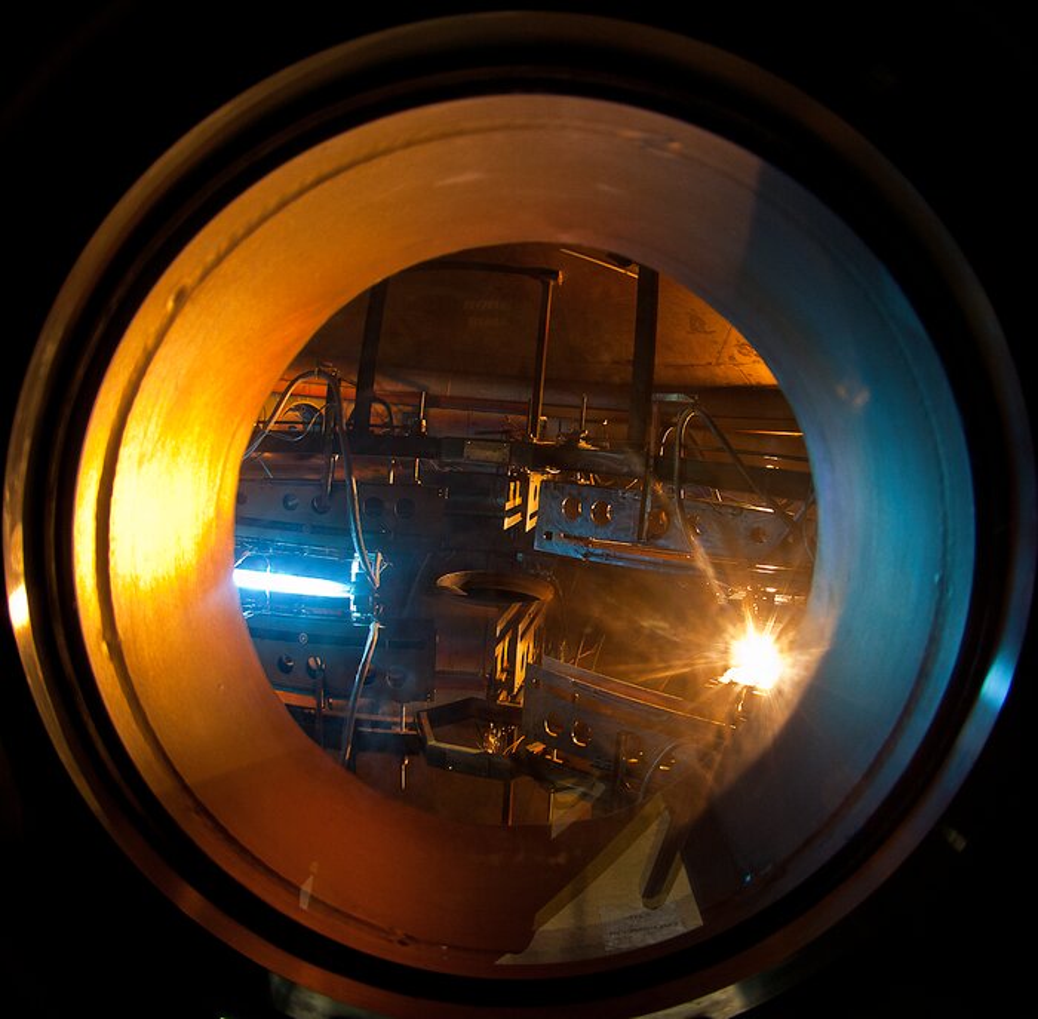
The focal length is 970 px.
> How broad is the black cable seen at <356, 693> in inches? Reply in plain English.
About 0.4 inches, judging by the image.
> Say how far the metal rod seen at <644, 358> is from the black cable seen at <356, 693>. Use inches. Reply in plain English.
Somewhere around 17.1 inches.
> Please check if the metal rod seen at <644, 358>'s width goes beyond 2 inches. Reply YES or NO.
NO
